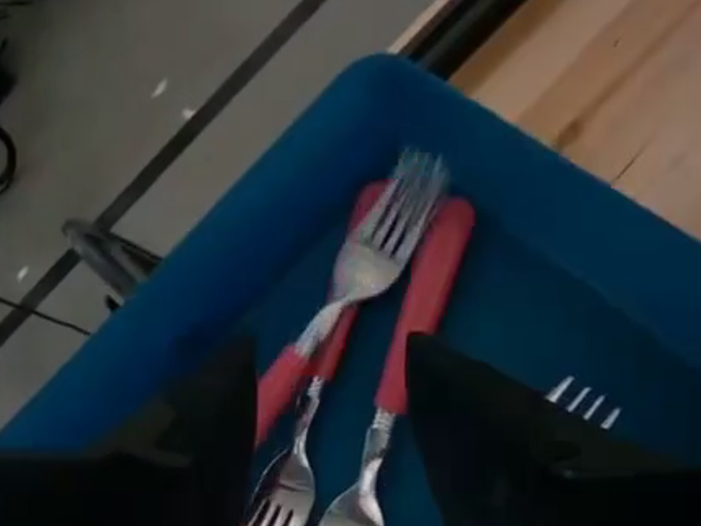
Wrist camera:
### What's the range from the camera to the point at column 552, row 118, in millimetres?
247 millimetres

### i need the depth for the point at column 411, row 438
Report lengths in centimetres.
22 centimetres

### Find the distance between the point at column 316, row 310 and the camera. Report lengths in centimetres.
25 centimetres

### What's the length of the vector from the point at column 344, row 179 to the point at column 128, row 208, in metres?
1.40 metres

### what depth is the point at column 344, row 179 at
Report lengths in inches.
10 inches

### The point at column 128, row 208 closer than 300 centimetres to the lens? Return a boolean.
True

